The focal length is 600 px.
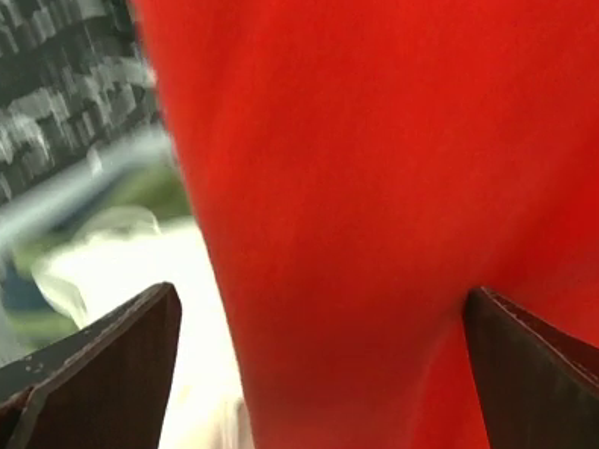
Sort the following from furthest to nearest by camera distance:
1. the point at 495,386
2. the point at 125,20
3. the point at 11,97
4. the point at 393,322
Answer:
the point at 125,20
the point at 11,97
the point at 393,322
the point at 495,386

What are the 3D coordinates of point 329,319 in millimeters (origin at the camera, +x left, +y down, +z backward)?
(-7, 22, -141)

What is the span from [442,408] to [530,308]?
3.5cm

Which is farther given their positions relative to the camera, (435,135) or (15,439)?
(435,135)

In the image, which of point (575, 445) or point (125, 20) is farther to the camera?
point (125, 20)

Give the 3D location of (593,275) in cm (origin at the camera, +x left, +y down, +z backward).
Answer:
(-7.3, 1.3, -14.4)

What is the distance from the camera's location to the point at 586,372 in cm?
8.7

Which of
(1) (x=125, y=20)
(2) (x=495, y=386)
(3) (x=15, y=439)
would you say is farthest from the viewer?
(1) (x=125, y=20)

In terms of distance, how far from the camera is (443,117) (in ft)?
0.40

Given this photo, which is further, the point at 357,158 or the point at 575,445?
the point at 357,158

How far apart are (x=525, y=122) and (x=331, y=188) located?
0.04m

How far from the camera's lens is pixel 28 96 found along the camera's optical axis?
0.59 m

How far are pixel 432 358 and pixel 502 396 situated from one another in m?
0.03

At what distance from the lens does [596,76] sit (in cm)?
12.1

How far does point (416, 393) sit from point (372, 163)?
0.07 m

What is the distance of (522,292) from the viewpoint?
144 millimetres

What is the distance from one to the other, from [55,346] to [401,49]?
0.283ft

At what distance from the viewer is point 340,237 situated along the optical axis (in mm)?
132

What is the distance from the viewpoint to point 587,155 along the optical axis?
0.13 meters

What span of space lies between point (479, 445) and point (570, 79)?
0.322 feet

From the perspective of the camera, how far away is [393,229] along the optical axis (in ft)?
0.43

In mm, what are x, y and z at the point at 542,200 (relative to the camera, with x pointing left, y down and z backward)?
(-55, -5, -132)

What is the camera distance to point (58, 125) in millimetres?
575
